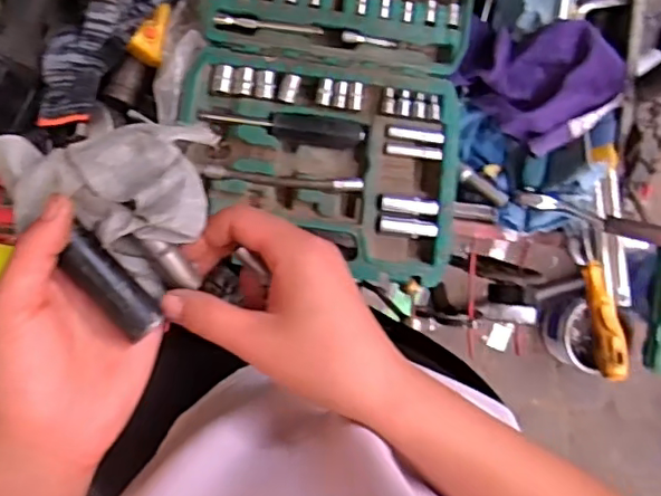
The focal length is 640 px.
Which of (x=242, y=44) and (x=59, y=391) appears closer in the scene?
(x=59, y=391)

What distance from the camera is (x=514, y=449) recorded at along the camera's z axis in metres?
0.340

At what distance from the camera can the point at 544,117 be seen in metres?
0.596

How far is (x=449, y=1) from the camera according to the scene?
1.941ft

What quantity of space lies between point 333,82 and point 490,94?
0.512 ft

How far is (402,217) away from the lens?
58.4 centimetres

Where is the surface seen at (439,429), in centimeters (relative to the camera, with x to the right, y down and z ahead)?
(5.4, 9.0, 33.2)

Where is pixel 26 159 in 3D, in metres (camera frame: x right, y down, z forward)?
(-0.157, -0.046, 0.316)

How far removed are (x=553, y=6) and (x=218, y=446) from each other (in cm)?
51.7

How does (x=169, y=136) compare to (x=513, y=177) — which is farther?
(x=513, y=177)

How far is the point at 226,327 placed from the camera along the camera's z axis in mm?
324

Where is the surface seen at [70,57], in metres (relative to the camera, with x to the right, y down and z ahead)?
(-0.223, -0.163, 0.522)

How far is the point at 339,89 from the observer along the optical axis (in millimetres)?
571

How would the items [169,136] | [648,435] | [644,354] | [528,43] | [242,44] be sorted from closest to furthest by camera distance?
[169,136]
[242,44]
[528,43]
[644,354]
[648,435]

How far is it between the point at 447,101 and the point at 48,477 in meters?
0.443

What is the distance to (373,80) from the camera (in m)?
0.574

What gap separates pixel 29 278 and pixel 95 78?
341mm

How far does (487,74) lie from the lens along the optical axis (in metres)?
0.594

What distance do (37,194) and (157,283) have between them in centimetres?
7.8

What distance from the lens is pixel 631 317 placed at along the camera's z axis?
1.309 m

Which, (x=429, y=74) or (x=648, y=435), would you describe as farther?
(x=648, y=435)

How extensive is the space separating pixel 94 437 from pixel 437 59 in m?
0.453

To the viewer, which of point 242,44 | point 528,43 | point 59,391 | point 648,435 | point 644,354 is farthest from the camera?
point 648,435
